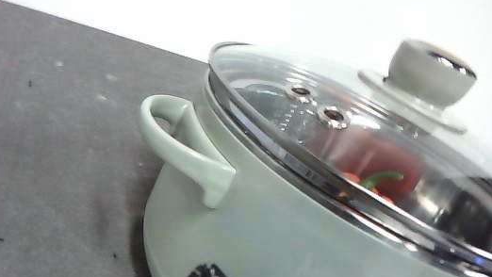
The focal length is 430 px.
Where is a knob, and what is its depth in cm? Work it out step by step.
Position in the image: (427, 72)
Endpoints: (393, 55), (466, 91)
Apparent size = √((466 − 393)² + (91 − 55)²) = 81 px
Real size ≈ 4.4 cm
Depth = focal length × real size ÷ apparent size = 430 × 4.4 ÷ 81 = 23.4 cm
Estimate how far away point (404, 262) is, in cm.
17.4
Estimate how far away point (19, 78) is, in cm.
45.8
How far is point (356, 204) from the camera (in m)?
0.17
